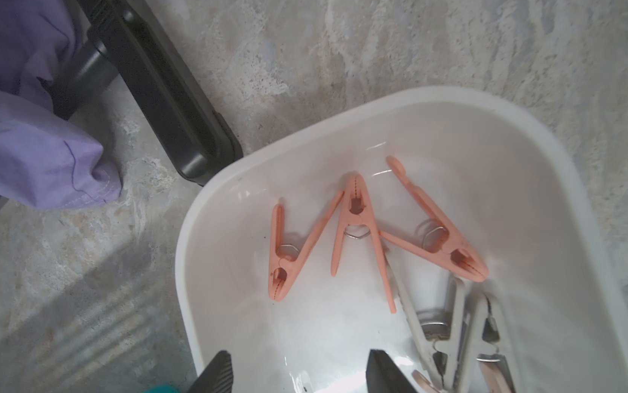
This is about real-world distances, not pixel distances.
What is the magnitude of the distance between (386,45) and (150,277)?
0.23 meters

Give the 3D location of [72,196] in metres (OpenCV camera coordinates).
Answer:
(-0.183, 0.000, 0.182)

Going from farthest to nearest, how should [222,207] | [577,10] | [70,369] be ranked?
[70,369] > [577,10] > [222,207]

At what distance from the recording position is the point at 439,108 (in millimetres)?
108

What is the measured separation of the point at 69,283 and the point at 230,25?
0.813ft

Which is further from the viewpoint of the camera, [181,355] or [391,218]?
[181,355]

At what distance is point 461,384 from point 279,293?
116mm

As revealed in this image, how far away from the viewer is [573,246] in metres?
0.11

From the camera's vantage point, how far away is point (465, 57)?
161 millimetres

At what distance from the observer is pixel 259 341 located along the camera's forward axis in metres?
0.16

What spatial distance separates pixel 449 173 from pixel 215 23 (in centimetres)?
19.1

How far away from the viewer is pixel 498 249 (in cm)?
14.4

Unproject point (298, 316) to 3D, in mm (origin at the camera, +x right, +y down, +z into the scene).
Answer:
(-11, 77, 169)

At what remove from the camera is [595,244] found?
0.329 feet

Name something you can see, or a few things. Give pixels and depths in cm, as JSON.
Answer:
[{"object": "white tray", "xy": [199, 251], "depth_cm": 12.7}]

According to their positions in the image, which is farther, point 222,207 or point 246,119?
point 246,119

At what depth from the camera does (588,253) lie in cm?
10.1

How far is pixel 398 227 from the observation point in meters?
0.16
